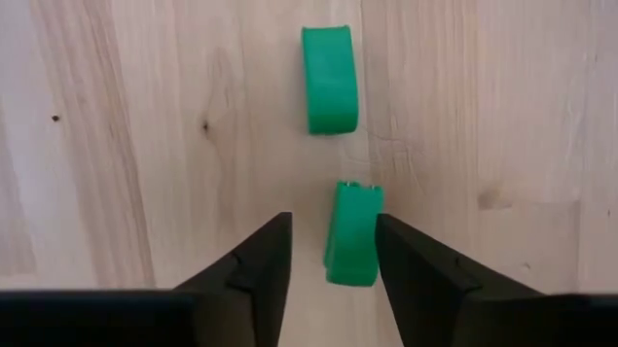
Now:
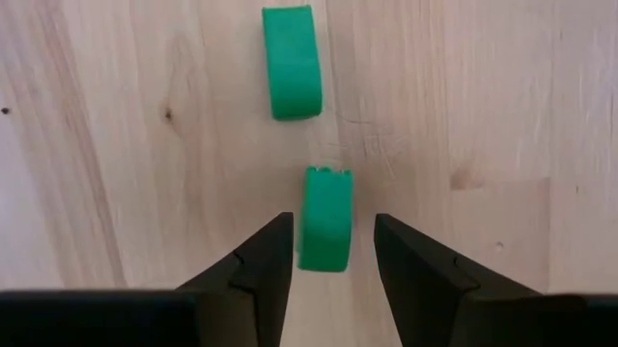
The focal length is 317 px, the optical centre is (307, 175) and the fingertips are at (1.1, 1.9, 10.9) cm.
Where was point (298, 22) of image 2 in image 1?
[337, 42]
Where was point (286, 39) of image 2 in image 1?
[325, 58]
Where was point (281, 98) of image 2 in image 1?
[318, 115]
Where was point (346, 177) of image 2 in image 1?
[376, 193]
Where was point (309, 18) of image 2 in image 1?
[347, 39]
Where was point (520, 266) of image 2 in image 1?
[546, 288]
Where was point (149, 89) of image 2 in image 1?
[188, 102]
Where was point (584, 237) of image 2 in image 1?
[615, 262]
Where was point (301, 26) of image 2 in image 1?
[339, 46]
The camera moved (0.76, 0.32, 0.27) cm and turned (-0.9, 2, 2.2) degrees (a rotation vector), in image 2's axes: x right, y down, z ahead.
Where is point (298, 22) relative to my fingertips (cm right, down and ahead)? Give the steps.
Match in image 1: (337, 42)
Lens distortion: small
Corrected for the turn = (337, 42) rotated by (0.9, -2, -2.2) degrees = (321, 36)
Disparity in x = 321 - 298 = 23 px
Pixels from centre = 321 - 307 = 14 px
Depth = (focal length * move right - pixels from centre * move ahead) / disparity = (317 * 0.76 - 14 * 0.27) / 23 = (240.92 - 3.78) / 23 = 237.14 / 23 = 10.3 cm
Right of the camera = (x - centre x) * depth / focal length = (298 - 307) * 10.3 / 317 = -0.3 cm
Down from the camera = (y - centre y) * depth / focal length = (22 - 175) * 10.3 / 317 = -5.0 cm
Offset = (right, down, depth) - fingertips = (-0.3, -5.0, 10.3) - (1.1, 1.9, 10.9) = (-1.4, -6.9, -0.6) cm
If I closed now, would that point be between the fingertips? no
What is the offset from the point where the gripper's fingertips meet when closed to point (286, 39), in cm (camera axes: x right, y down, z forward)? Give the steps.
Match in image 1: (325, 58)
Lens distortion: small
Corrected for the turn = (325, 58) rotated by (0.9, -2, -2.2) degrees = (309, 52)
Disparity in x = 309 - 286 = 23 px
Pixels from centre = 309 - 307 = 2 px
Depth = (focal length * move right - pixels from centre * move ahead) / disparity = (317 * 0.76 - 2 * 0.27) / 23 = (240.92 - 0.54) / 23 = 240.38 / 23 = 10.5 cm
Right of the camera = (x - centre x) * depth / focal length = (286 - 307) * 10.5 / 317 = -0.7 cm
Down from the camera = (y - centre y) * depth / focal length = (39 - 175) * 10.5 / 317 = -4.5 cm
Offset = (right, down, depth) - fingertips = (-0.7, -4.5, 10.5) - (1.1, 1.9, 10.9) = (-1.8, -6.4, -0.4) cm
If I closed now, would that point be between the fingertips? no
